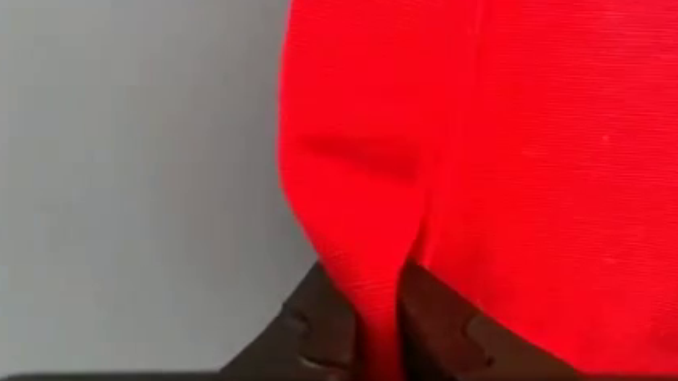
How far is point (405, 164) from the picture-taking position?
0.111 m

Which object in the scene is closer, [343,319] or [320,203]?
[343,319]

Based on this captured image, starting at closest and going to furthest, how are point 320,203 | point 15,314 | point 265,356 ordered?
point 265,356 → point 320,203 → point 15,314

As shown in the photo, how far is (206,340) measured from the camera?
5.13 inches

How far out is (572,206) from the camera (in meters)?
0.115

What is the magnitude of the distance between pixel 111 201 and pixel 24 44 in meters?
0.042

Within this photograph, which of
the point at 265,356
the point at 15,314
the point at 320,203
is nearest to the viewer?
the point at 265,356

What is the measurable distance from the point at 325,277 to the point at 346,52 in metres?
0.047

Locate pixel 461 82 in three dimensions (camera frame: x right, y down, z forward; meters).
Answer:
(0.026, -0.023, 0.111)

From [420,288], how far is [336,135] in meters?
0.039

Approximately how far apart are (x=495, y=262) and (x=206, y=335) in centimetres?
7.1

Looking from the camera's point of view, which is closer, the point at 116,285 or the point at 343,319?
the point at 343,319

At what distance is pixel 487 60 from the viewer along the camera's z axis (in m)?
0.111

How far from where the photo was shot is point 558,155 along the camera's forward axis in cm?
11.4

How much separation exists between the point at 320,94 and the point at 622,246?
73 mm

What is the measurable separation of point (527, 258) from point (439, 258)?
0.064 feet

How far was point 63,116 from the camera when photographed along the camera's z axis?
0.122 m

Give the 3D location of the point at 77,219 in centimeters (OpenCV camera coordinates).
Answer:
(-6.5, 0.7, 12.8)

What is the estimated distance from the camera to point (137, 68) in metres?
0.118

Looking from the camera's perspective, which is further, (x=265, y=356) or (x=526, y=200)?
(x=526, y=200)

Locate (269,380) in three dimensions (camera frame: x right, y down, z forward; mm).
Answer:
(-5, 13, 36)

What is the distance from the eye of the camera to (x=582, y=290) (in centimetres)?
11.8

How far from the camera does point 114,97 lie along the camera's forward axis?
12.0 centimetres
